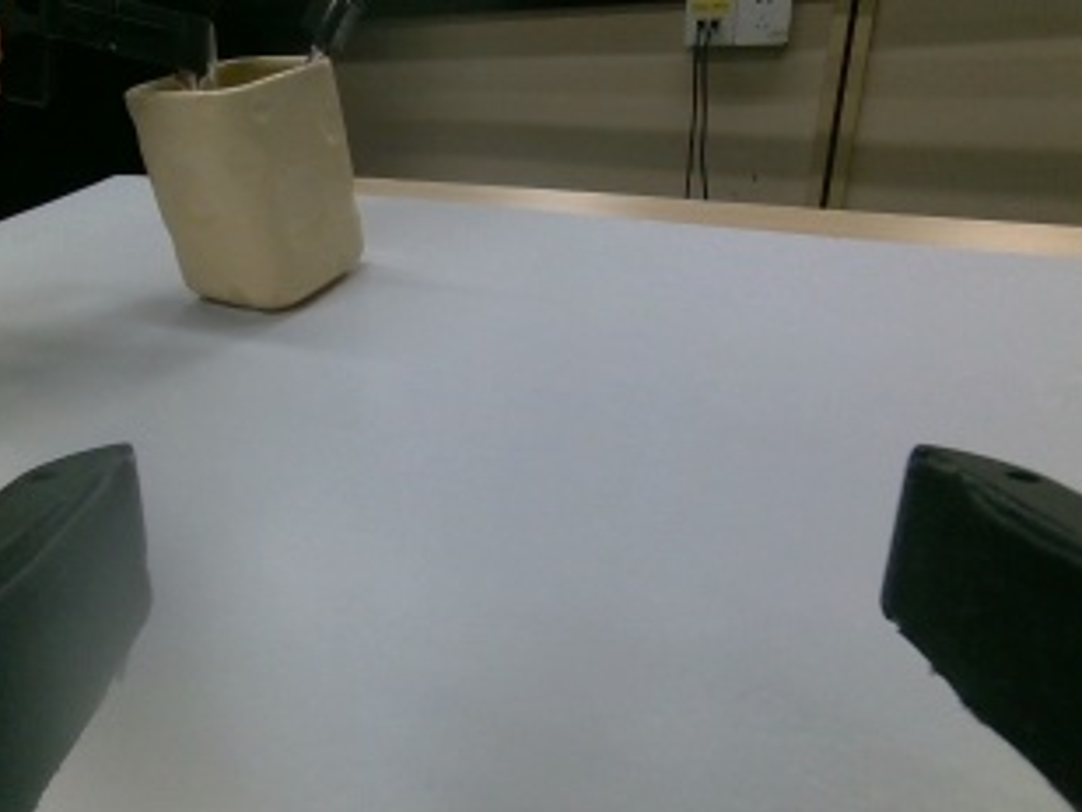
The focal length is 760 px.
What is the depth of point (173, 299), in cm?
42.1
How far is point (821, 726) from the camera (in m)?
0.17
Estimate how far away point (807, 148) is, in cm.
136.0
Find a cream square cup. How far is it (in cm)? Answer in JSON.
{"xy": [246, 152], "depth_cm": 34.1}
